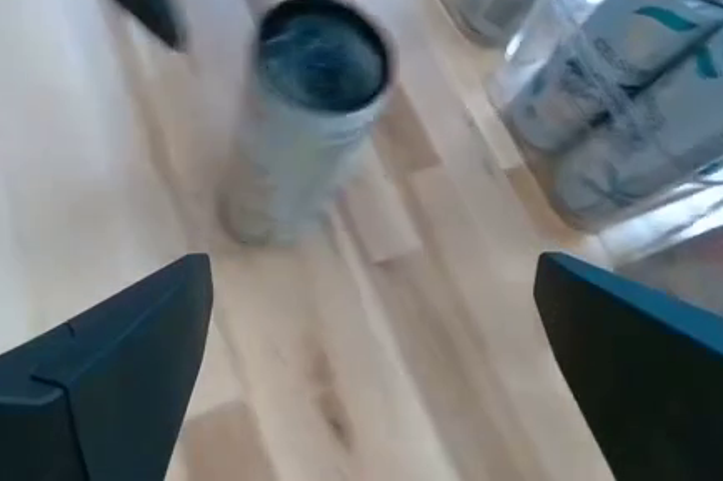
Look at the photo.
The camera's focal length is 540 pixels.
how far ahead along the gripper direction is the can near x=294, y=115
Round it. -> ~11cm.
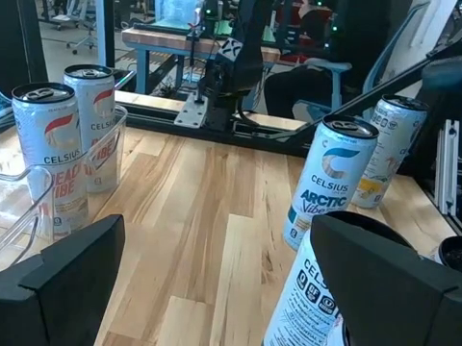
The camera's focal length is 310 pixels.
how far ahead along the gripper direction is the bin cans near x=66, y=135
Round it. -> ~20cm.
